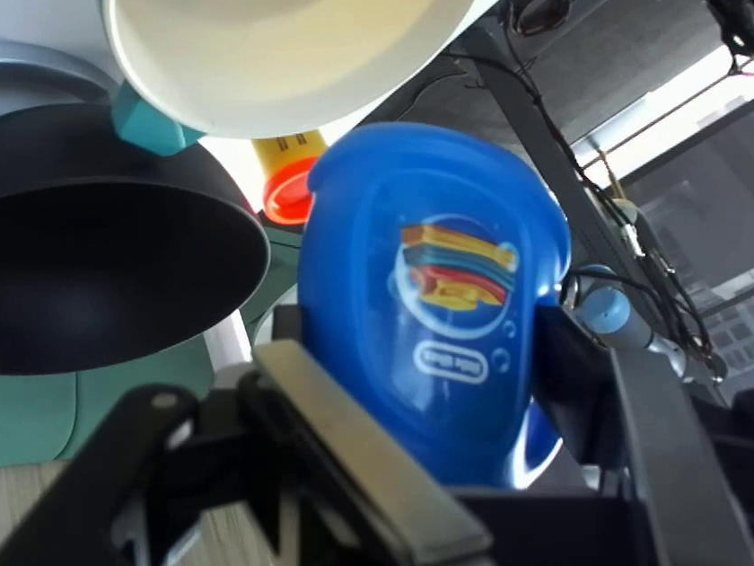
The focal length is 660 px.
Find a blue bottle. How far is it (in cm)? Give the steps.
Position in the image: (437, 243)
Edges: (299, 296), (533, 311)
Span in pixels = sqrt((533 - 299)^2 + (311 - 296)^2) = 234 px
Real span: about 5.3 cm
Depth = focal length * real span / span in pixels = 660 * 5.3 / 234 = 14.9 cm
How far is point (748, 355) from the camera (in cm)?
328.7
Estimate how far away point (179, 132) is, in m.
0.230
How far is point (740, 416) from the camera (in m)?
0.121
